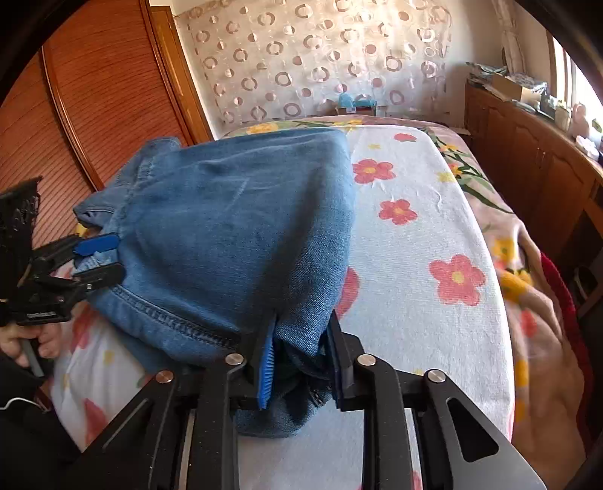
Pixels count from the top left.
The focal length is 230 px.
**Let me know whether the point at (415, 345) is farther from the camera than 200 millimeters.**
no

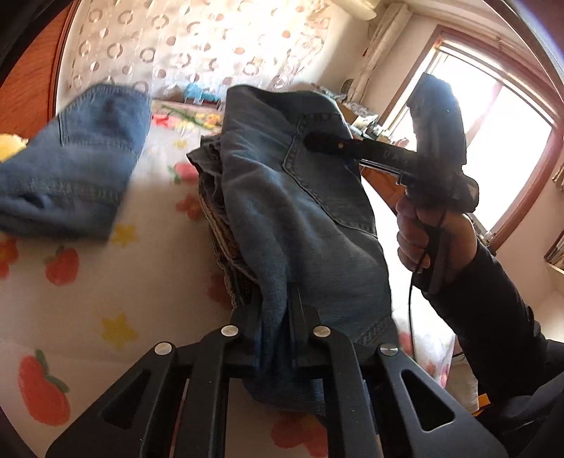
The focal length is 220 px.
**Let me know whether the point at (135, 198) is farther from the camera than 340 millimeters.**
no

